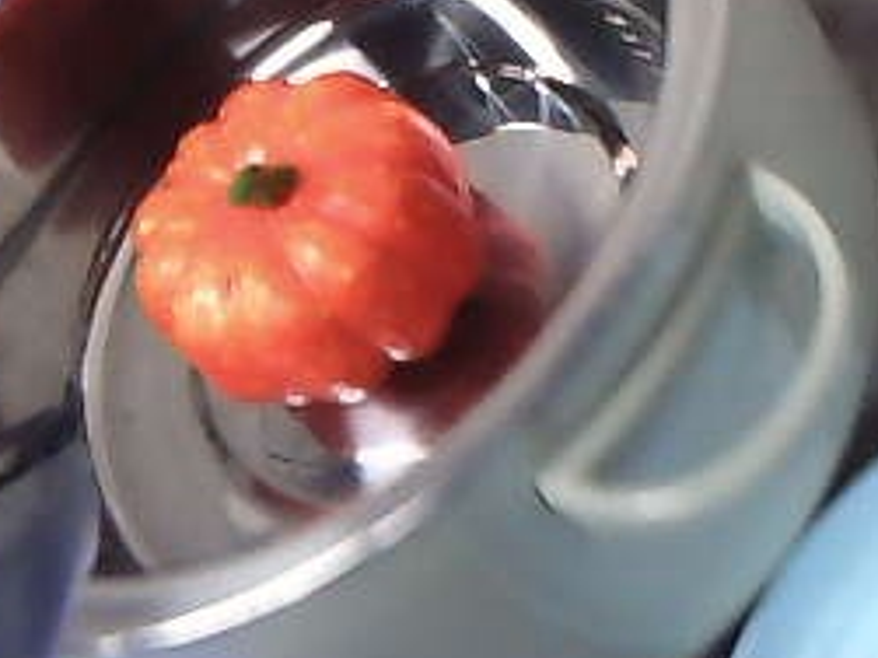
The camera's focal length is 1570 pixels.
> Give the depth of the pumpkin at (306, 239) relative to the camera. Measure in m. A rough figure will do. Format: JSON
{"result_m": 0.35}
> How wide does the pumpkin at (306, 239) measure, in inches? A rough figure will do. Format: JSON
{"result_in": 3}
